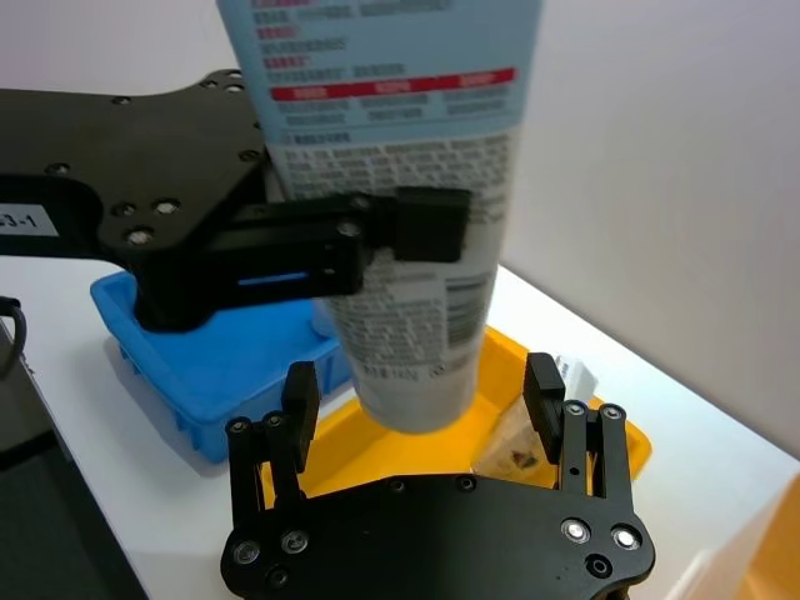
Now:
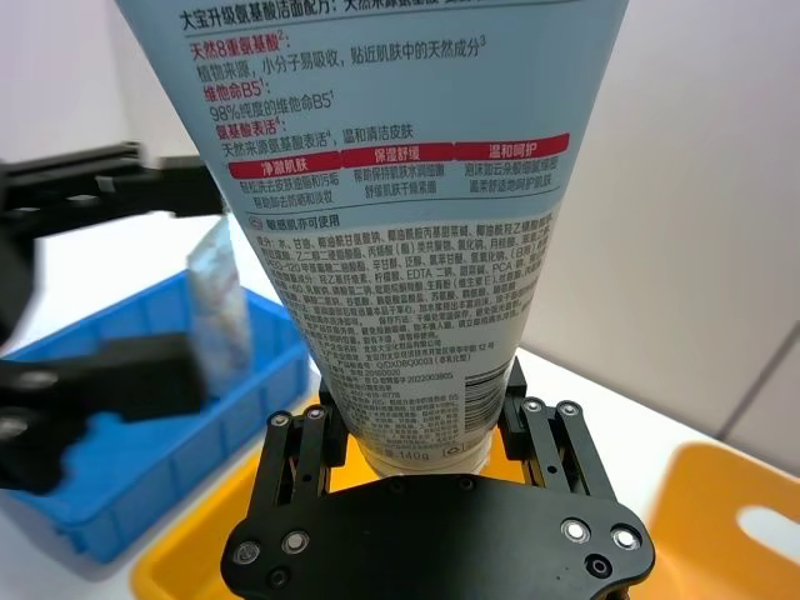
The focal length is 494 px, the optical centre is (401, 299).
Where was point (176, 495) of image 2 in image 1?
hidden
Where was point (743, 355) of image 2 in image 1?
out of view
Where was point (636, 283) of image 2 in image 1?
[767, 295]
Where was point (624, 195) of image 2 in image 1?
[777, 199]
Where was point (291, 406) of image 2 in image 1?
hidden
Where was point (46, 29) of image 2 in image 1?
out of view
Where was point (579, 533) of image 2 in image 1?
on the gripper
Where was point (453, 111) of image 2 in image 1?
moved
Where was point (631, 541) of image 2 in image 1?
on the gripper
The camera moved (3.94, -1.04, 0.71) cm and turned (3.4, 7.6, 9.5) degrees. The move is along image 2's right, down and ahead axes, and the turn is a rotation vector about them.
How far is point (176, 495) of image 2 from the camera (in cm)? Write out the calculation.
Match in image 1: hidden, so can't triangulate
Depth by eye ≈ 36.4 cm
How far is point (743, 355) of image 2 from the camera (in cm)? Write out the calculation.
Match in image 1: out of view, so can't triangulate
Depth by eye ≈ 44.1 cm
